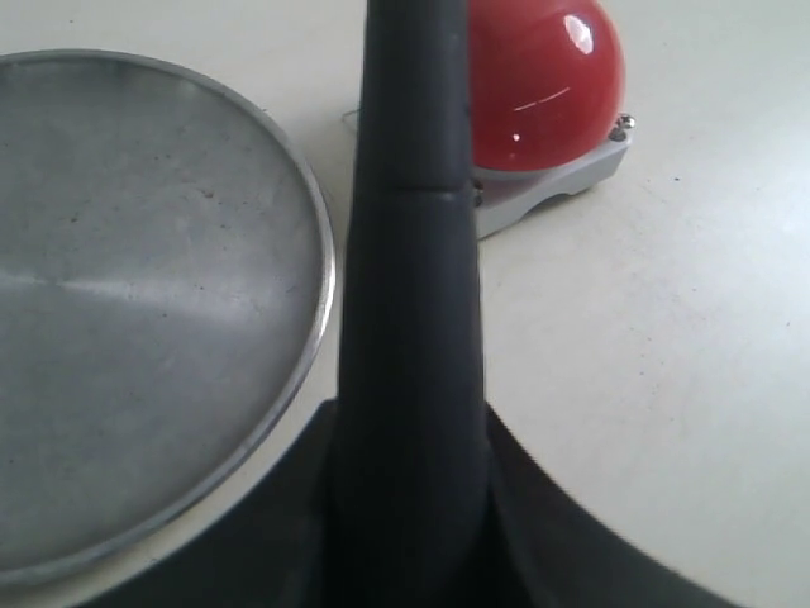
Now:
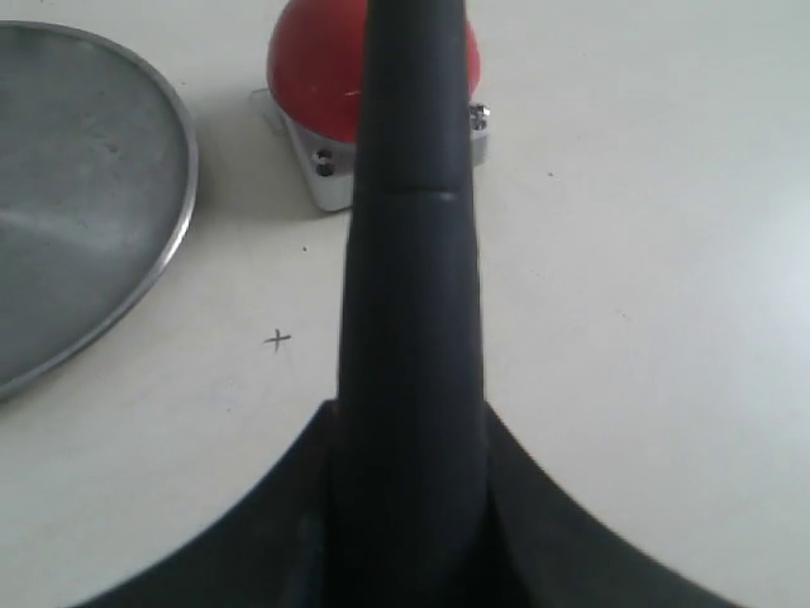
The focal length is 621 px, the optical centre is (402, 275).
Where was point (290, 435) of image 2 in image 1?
hidden
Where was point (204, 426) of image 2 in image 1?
hidden
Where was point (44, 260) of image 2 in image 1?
[166, 336]
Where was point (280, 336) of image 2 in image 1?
hidden
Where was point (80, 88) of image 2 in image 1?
[151, 123]
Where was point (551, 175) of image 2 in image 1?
[684, 179]
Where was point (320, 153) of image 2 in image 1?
[475, 184]
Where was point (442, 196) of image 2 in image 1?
moved
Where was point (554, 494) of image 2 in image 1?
on the gripper
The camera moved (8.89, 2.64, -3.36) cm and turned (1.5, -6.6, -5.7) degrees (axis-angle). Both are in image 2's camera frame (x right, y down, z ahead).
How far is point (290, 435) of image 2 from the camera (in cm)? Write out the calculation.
In image 1: hidden, so can't triangulate
Depth ≈ 23.0 cm
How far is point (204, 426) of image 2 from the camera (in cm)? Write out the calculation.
In image 1: hidden, so can't triangulate
Depth ≈ 23.0 cm
